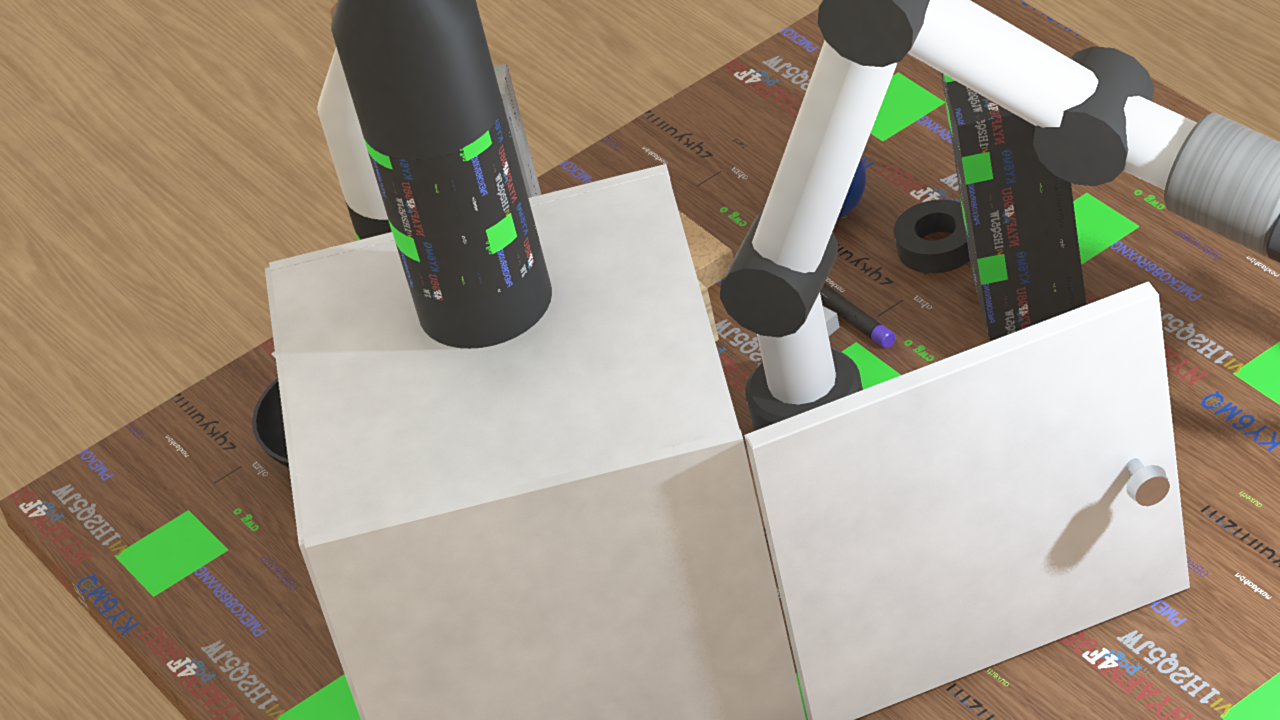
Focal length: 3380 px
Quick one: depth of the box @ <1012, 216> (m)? about 2.37 m
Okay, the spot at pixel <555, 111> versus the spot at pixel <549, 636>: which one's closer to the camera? the spot at pixel <549, 636>
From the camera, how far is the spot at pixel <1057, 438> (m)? about 2.11 m
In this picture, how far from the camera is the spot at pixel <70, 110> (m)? about 4.04 m
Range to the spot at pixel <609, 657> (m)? about 2.13 m
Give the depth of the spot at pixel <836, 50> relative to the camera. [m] about 2.13 m
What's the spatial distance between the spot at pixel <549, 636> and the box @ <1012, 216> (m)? about 0.49 m
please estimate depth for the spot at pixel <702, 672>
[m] about 2.15 m
